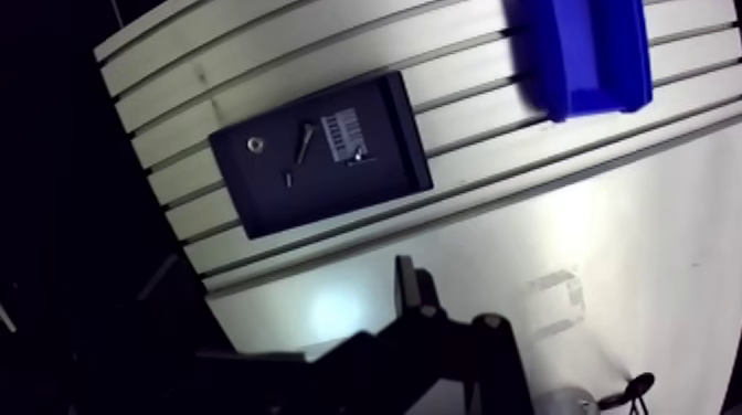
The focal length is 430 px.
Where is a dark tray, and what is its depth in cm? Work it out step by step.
Position in the image: (359, 113)
Opposite edges: (226, 182), (415, 128)
Span in the image = √((415 - 226)² + (182 - 128)²) = 197 px
Real span ≈ 20.7 cm
Distance from the camera = focal length · real span / span in the image = 430 · 20.7 / 197 = 45.2 cm
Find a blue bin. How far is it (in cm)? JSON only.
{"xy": [593, 74], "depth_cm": 40.1}
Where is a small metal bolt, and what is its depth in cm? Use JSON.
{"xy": [256, 142], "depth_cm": 44.2}
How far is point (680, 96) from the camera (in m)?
0.40
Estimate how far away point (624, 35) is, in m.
0.34
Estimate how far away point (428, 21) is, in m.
0.39
